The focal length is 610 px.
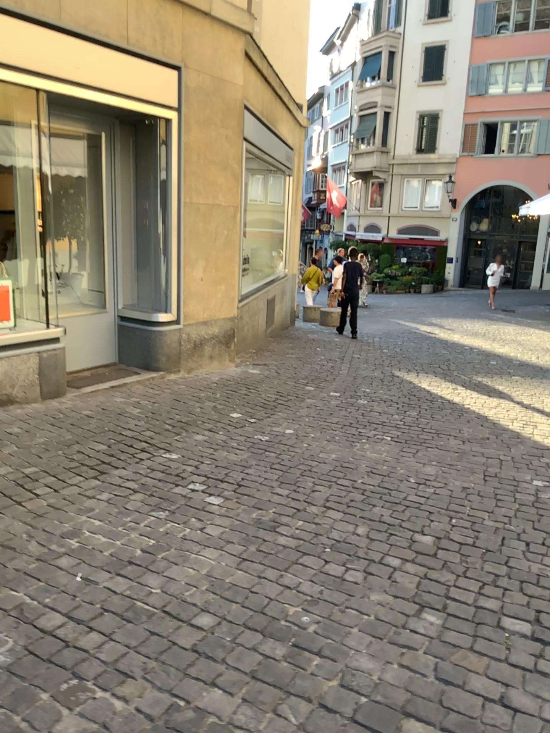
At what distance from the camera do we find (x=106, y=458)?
366cm

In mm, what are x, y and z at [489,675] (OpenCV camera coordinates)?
(699, 1028, 1967)

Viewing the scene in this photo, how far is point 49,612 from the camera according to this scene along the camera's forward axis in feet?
7.03

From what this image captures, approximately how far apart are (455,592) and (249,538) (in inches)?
36.2

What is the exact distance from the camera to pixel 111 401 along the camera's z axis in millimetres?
4859

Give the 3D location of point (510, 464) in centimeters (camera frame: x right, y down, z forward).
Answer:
(159, 71, 409)

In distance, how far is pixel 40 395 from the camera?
4805mm

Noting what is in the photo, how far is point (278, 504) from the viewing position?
3.20 meters

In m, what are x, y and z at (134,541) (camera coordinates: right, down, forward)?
(-0.62, 0.81, 2.68)

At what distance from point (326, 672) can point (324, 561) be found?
71cm

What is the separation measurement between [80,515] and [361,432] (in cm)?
231

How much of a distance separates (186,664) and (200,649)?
8 centimetres

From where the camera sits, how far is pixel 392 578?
99.4 inches

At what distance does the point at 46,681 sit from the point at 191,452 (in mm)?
2098

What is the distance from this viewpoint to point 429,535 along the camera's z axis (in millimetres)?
2955

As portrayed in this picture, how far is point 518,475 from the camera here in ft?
12.8

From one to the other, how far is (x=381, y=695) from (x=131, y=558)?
116cm

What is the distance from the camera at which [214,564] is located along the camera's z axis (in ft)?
8.32
